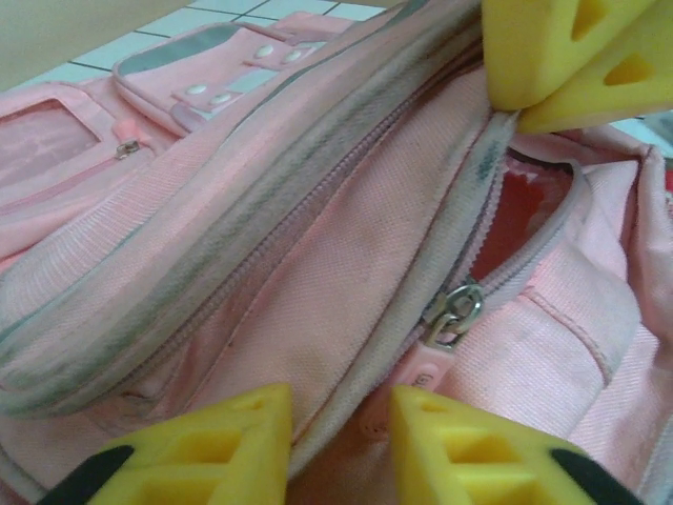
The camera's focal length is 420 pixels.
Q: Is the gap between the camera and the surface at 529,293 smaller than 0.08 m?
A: No.
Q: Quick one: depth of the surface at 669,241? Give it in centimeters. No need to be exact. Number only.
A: 14
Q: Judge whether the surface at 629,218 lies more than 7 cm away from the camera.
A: Yes.
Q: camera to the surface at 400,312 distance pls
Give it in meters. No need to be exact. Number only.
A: 0.08
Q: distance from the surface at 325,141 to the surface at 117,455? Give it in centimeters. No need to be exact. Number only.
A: 7
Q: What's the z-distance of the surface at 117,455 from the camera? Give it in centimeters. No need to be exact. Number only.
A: 6
